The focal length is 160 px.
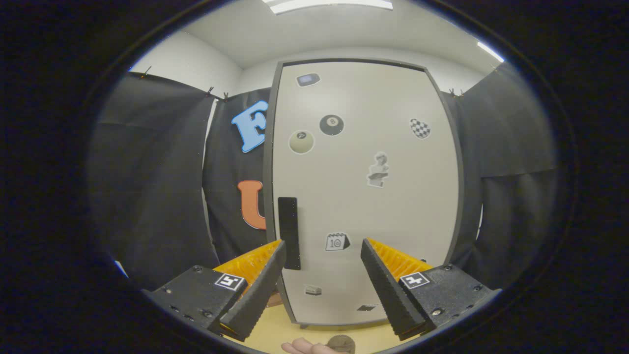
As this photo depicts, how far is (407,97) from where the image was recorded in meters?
0.24

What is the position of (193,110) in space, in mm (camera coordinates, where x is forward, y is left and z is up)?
(855, 998, 663)

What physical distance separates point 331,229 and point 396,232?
0.12 m

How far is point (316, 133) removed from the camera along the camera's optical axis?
26.6 centimetres

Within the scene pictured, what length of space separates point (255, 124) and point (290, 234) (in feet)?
3.60

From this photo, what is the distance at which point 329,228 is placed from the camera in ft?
0.86

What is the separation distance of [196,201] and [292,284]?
1.06 m

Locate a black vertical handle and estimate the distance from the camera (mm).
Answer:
(289, 232), 262 mm

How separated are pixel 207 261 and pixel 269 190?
1184 millimetres

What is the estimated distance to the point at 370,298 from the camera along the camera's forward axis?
24.8 centimetres

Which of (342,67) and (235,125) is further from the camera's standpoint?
(235,125)

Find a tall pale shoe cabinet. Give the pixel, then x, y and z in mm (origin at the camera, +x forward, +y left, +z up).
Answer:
[363, 187], at (255, -73, -7)

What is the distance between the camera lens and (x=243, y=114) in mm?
1075

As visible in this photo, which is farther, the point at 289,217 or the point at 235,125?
the point at 235,125

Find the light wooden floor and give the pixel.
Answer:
(273, 327)

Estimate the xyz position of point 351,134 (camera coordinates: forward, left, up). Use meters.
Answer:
(0.258, -0.054, 0.095)

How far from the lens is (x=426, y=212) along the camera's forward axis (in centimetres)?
23.8

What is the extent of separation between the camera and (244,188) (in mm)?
1010

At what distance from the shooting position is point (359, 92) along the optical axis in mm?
253
